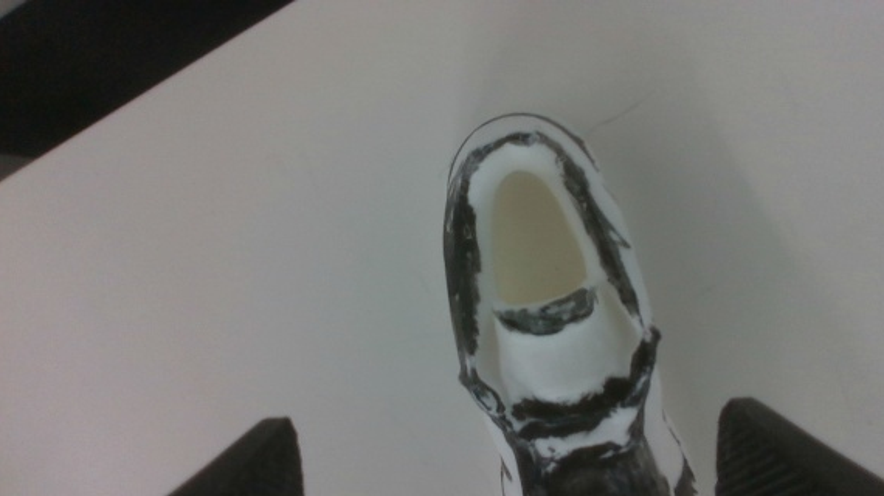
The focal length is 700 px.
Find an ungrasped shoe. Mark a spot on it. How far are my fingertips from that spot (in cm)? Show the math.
Where the fingertips would meet: at (522, 451), depth ≈ 11.9 cm
Ungrasped shoe: at (559, 324), depth ≈ 14.7 cm
Ahead = object depth - fingertip depth = 14.7 - 11.9 = 2.8 cm
Right of the fingertips ≈ 0.8 cm
Down from the fingertips ≈ -2.0 cm
Total distance = √(ahead² + right² + down²) = √(2.8² + 0.8² + (-2.0)²) = 3.5 cm
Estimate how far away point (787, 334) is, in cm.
20.9
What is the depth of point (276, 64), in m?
0.215
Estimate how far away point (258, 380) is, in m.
0.222
